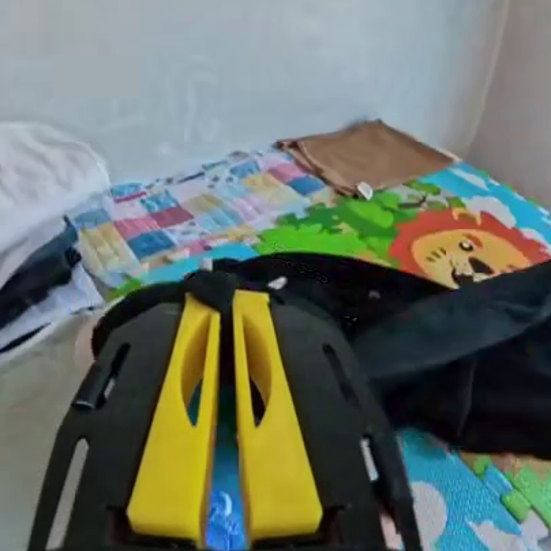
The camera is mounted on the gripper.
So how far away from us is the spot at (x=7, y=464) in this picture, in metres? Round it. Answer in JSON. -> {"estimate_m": 0.27}
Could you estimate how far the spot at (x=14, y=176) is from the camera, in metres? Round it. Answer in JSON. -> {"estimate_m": 0.40}
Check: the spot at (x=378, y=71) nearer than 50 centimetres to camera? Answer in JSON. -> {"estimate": false}
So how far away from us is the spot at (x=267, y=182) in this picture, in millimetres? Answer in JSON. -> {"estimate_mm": 930}
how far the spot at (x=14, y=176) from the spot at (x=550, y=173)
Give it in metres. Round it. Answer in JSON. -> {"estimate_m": 2.08}
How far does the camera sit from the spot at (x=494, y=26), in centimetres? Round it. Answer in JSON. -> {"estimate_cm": 139}
